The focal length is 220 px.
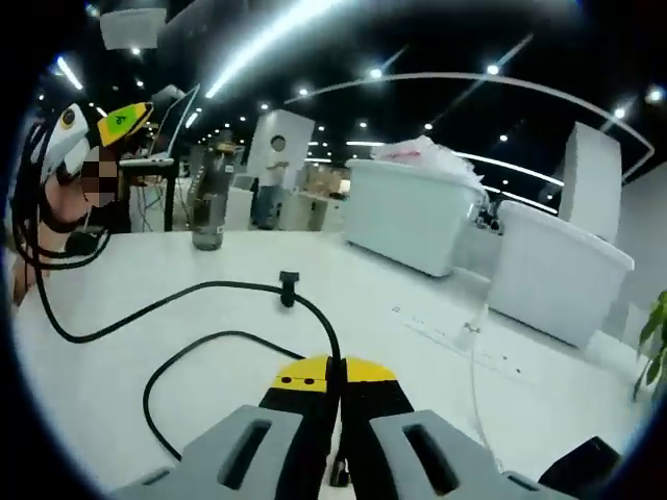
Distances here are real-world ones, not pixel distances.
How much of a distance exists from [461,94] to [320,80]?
238.0 cm

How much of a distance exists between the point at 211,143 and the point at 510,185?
6.037 m

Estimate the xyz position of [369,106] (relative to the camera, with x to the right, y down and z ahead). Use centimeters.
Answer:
(52.8, -291.6, 376.1)

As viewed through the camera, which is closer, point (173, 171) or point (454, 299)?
point (454, 299)

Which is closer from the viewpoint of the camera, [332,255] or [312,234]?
[332,255]

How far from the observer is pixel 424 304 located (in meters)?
0.394

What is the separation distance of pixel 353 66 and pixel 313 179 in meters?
2.375

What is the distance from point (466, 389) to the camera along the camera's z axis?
7.19 inches

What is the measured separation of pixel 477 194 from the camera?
0.481m

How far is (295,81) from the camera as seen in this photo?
3.129 meters

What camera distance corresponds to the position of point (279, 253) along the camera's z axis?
49.4cm

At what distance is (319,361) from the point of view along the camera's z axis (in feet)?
0.319

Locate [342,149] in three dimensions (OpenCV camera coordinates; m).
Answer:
(-0.025, -2.564, 5.177)

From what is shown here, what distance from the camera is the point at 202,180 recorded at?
1.100 feet

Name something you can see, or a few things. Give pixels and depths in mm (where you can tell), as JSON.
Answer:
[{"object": "white desktop", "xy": [396, 313], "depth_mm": 341}, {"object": "thin white cable", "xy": [471, 340]}, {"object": "dark bottle", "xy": [208, 208], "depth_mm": 372}]

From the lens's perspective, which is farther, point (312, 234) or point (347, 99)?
point (347, 99)

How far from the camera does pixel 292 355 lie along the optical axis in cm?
19.9

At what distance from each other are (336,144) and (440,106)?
293.8 cm
